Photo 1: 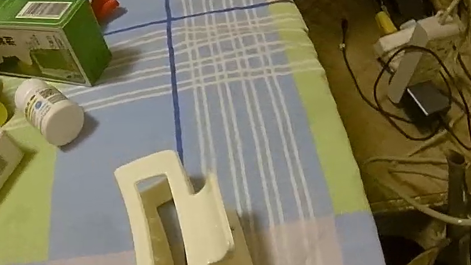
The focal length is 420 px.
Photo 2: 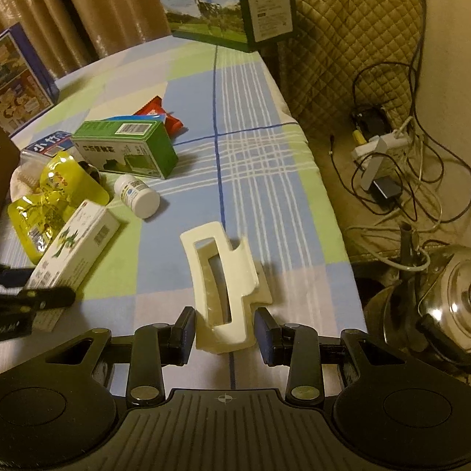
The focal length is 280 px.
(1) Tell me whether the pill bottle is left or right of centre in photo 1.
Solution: left
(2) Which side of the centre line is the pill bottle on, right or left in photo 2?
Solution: left
